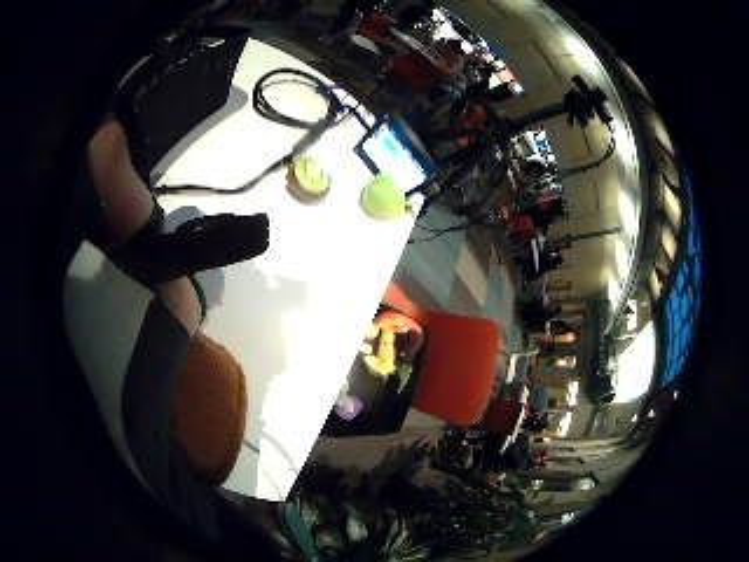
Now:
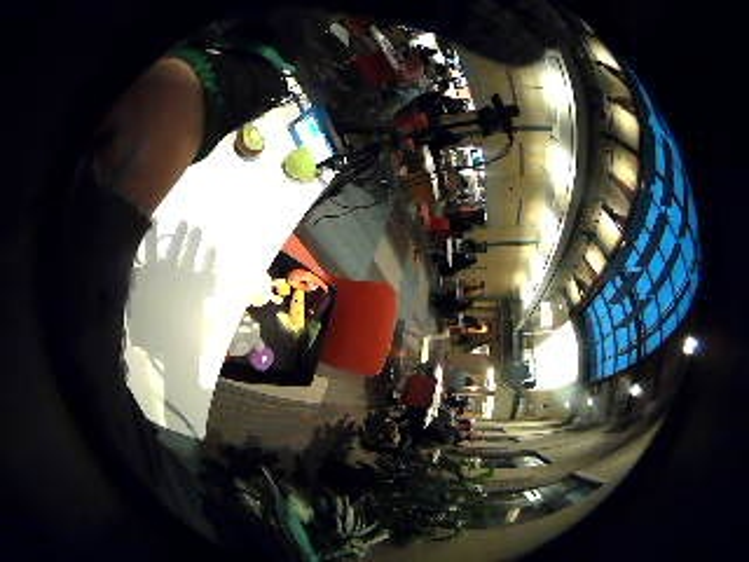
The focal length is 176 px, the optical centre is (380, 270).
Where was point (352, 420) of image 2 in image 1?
[427, 441]
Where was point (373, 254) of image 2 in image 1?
[455, 267]
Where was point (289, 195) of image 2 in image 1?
[380, 239]
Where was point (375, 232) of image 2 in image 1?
[455, 242]
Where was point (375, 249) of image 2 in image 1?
[457, 261]
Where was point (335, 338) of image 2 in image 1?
[428, 380]
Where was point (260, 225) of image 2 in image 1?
[347, 291]
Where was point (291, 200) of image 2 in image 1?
[383, 247]
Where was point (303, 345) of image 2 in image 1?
[392, 389]
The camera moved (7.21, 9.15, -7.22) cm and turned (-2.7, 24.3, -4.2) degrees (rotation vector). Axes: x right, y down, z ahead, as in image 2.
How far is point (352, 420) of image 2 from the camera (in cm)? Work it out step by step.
Same point in image 1: (427, 441)
Lens distortion: too large to triangulate
Depth ≈ 156.0 cm
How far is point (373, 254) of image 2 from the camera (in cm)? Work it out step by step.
Same point in image 1: (455, 267)
Lens distortion: small
With the camera's turn undone = (455, 267) rotated by (2.7, -24.3, 4.2) degrees = (377, 262)
Parallax in y = 262 − 254 = 8 px, too small to triangulate
Depth ≈ 197.5 cm
